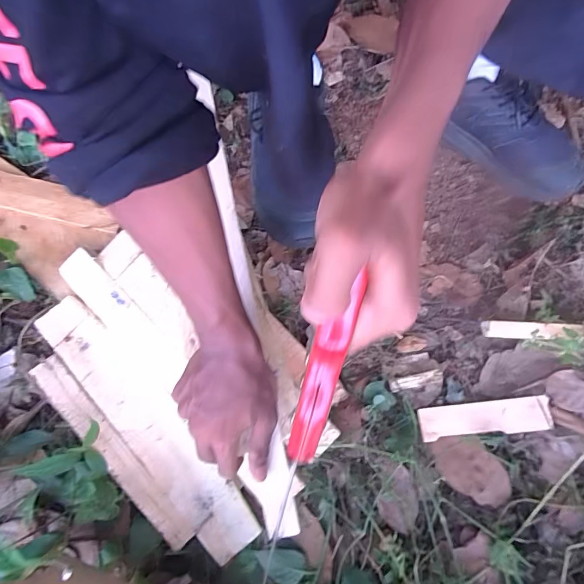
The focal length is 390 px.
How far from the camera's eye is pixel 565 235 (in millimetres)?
510

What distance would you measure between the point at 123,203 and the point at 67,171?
3.4 cm

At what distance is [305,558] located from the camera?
426 mm

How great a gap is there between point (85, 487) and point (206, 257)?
340 millimetres

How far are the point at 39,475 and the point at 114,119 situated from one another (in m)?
0.391

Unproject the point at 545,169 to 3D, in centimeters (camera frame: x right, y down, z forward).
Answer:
(32.1, -15.5, 49.6)

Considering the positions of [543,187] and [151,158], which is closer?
[151,158]

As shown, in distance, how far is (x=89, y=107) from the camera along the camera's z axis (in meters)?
0.201

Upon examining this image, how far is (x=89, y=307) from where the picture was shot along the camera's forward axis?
479 millimetres

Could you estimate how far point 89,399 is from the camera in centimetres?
45.8

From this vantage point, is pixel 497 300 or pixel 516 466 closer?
pixel 516 466

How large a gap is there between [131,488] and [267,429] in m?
0.202

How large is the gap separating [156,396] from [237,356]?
0.178 metres

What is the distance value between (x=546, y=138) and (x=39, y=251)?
0.649 metres

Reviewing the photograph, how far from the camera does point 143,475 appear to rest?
44.0 centimetres

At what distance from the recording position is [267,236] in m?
0.534

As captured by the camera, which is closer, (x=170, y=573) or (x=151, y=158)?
(x=151, y=158)

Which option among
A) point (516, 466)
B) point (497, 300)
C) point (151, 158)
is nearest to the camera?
point (151, 158)

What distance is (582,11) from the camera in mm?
385

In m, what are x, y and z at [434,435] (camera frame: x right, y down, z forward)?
(0.166, 0.167, 0.453)

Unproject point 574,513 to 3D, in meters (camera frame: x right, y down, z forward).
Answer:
(0.304, 0.239, 0.415)

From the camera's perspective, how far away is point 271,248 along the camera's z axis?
1.726 feet

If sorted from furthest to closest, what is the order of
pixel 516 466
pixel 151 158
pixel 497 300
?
pixel 497 300
pixel 516 466
pixel 151 158
